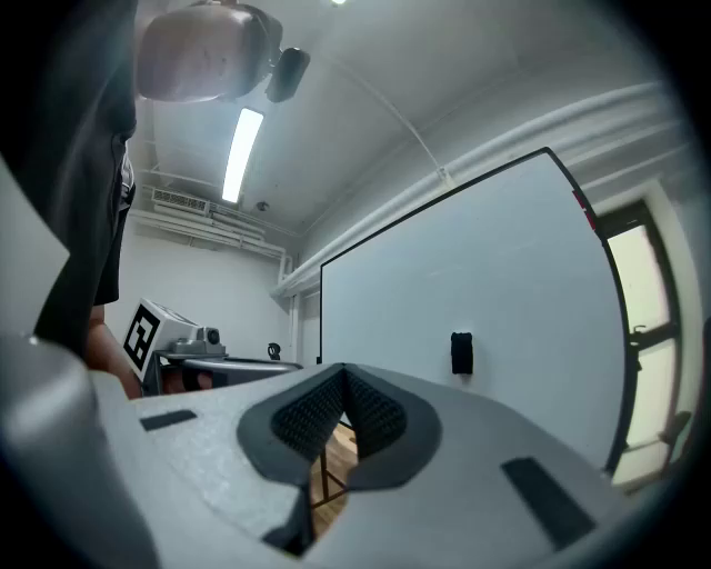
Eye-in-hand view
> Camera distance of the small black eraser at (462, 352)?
Around 0.43 m
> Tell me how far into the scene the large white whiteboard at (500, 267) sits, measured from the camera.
Around 0.40 m
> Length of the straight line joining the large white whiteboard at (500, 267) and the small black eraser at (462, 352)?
Around 0.28 m
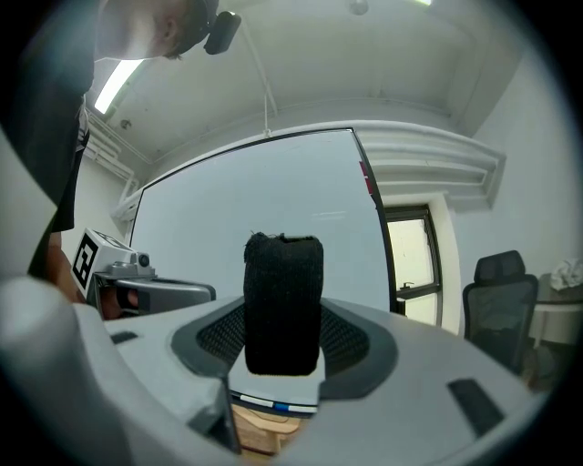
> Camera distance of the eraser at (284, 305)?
Around 0.09 m
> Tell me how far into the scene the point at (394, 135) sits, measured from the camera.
Around 0.82 m
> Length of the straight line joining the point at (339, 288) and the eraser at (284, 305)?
Around 0.29 m
